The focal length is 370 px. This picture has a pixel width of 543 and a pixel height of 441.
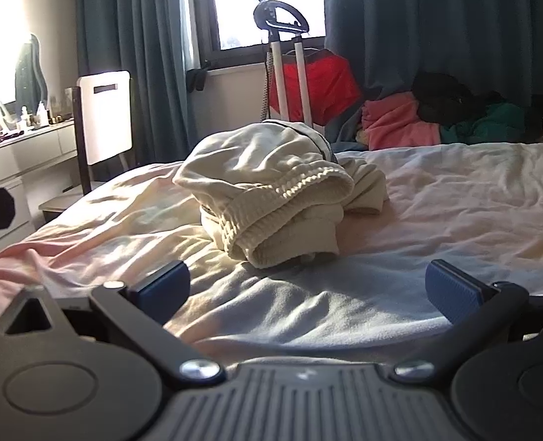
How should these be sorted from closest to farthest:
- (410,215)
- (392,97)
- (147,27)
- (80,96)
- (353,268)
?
(353,268) → (410,215) → (80,96) → (392,97) → (147,27)

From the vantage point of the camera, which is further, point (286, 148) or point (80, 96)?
point (80, 96)

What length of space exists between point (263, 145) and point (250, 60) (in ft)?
4.833

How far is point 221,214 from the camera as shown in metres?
0.458

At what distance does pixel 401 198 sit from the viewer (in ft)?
1.792

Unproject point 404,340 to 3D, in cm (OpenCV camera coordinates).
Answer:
(10.5, 10.0, 27.7)

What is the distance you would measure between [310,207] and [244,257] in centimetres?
10.0

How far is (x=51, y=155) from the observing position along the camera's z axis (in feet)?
4.473

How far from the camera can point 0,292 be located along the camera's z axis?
361 millimetres

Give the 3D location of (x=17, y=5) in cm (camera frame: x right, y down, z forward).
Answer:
(-139.4, -106.0, 135.6)

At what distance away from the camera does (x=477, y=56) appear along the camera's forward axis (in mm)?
1396

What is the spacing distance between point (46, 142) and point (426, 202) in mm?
1471

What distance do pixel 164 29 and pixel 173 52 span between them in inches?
5.42

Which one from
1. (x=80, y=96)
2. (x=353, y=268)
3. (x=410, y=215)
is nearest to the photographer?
(x=353, y=268)

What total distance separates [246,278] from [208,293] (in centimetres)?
5.0

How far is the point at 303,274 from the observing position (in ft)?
1.314

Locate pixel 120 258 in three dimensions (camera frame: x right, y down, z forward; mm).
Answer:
(-206, 55, 473)

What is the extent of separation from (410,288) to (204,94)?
1789 millimetres

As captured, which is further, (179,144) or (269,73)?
(179,144)

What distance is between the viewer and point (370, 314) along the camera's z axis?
314 millimetres

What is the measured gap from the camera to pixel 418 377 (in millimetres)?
56

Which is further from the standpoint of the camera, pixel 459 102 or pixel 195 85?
pixel 195 85

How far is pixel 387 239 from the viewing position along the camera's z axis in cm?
44.4
